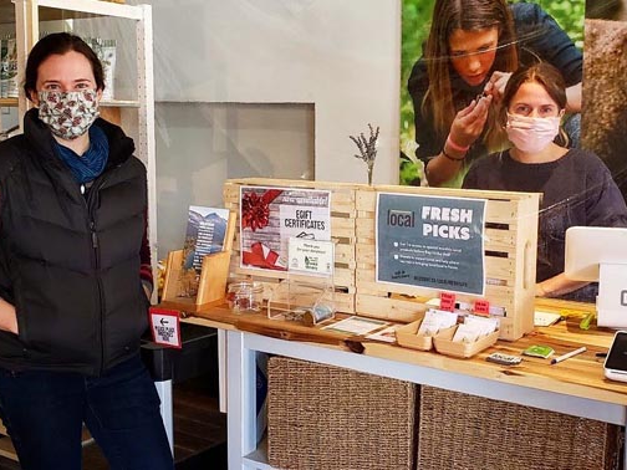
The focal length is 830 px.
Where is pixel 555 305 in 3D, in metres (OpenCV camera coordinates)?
(0.70, 0.20, 2.37)

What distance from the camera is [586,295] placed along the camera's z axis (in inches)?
121

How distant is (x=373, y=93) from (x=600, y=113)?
940 millimetres

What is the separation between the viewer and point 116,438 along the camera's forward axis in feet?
6.58

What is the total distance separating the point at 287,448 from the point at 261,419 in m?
0.17

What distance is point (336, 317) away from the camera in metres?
2.16

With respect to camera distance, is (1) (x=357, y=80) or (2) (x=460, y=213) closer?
(2) (x=460, y=213)

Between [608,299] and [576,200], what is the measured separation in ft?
3.47

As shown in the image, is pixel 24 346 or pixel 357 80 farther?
pixel 357 80

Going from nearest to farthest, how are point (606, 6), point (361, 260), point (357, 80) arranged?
point (361, 260) < point (606, 6) < point (357, 80)

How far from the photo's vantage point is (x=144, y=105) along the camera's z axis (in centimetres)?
289

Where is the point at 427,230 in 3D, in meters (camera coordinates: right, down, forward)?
(0.28, -0.01, 2.02)

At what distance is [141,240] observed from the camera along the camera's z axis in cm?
206

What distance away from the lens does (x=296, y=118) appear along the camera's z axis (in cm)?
382

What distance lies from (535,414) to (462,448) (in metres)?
0.21

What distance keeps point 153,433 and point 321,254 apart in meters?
0.62

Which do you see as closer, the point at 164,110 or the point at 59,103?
the point at 59,103

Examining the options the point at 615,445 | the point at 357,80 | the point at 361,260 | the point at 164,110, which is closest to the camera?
the point at 615,445

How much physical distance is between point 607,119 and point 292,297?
4.79 feet

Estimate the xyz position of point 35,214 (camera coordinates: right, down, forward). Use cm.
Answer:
(-62, -5, 186)

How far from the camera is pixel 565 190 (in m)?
3.11

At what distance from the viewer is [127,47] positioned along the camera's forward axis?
154 inches

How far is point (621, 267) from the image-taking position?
2.10m
